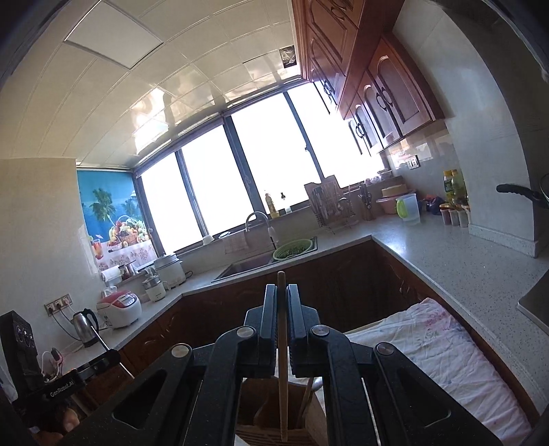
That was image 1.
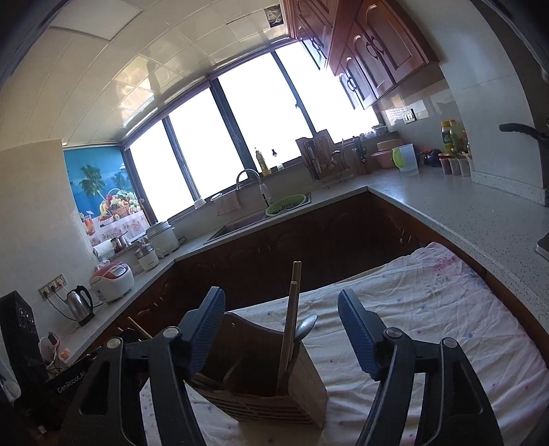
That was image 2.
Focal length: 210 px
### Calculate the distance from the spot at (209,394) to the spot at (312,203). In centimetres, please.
About 111 centimetres

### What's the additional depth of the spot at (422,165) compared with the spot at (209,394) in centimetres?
About 83 centimetres

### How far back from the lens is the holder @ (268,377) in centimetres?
About 20 centimetres

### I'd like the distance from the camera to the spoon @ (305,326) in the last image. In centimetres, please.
About 19 centimetres

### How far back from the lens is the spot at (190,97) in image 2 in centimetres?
About 167 centimetres

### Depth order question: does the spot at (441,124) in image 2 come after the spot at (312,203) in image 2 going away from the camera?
No

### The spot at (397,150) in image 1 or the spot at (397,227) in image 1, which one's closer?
The spot at (397,227) in image 1

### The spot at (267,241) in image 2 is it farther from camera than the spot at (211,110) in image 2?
No

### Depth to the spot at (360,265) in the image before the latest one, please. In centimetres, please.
About 122 centimetres

